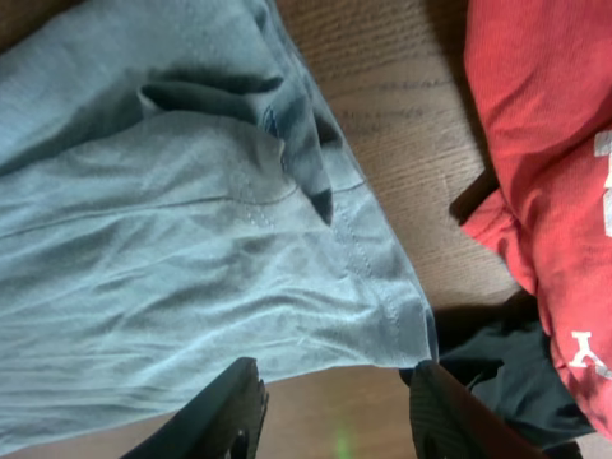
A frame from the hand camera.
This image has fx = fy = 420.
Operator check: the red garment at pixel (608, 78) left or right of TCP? The answer is right.
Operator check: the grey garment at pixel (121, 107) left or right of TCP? The answer is left.
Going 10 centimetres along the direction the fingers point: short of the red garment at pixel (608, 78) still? No
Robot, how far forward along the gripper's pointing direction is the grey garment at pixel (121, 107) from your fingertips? Around 0.069 metres forward.
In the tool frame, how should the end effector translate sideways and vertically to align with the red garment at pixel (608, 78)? Move 0.080 metres right and 0.061 metres up.
